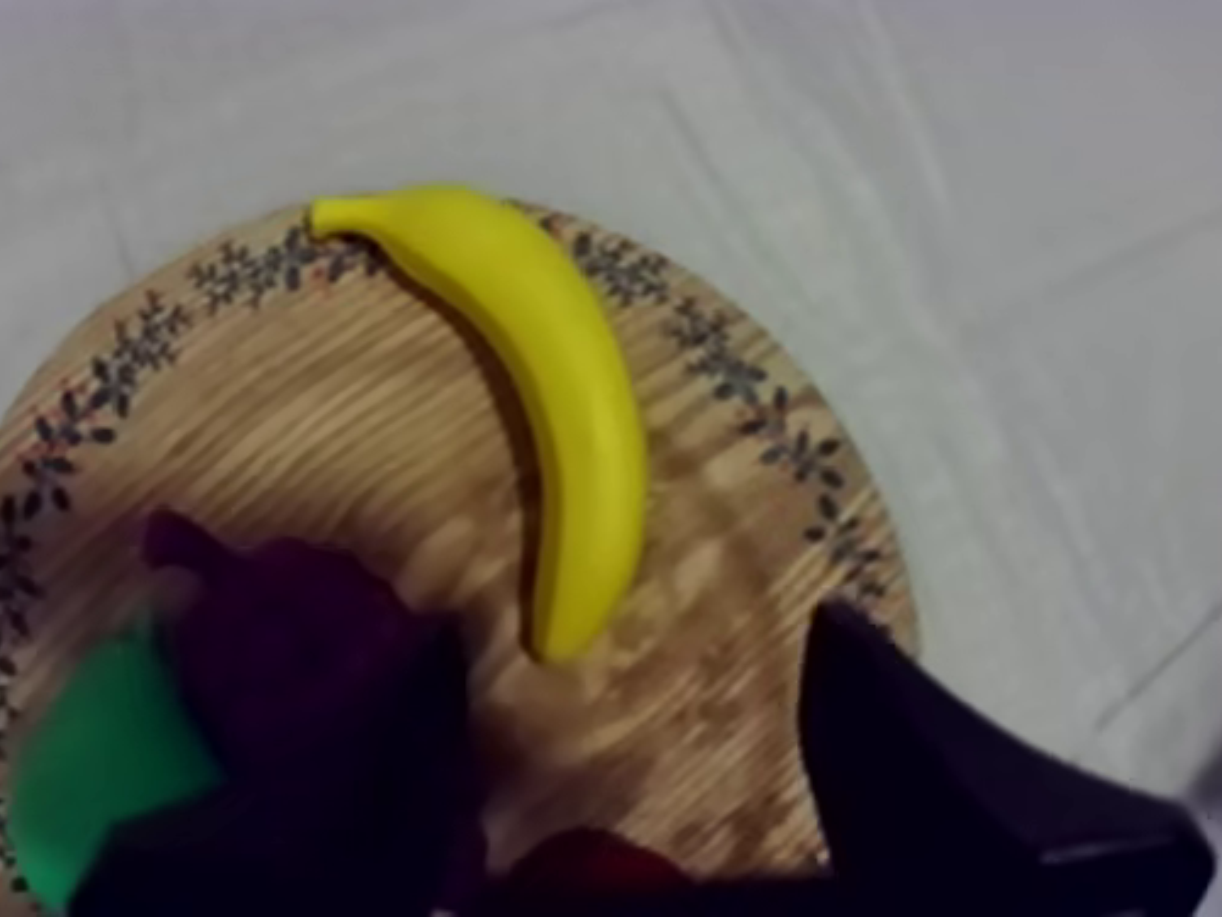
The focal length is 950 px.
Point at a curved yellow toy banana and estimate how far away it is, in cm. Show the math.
Position in the image: (459, 240)
Endpoints: (415, 188), (625, 590)
Size in the image = √((625 - 415)² + (590 - 188)²) = 454 px
Physical size ≈ 13.8 cm
Depth = focal length × physical size / size in the image = 950 × 13.8 / 454 = 28.9 cm
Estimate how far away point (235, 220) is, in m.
0.302
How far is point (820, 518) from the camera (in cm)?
30.7
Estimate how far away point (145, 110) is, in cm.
30.1
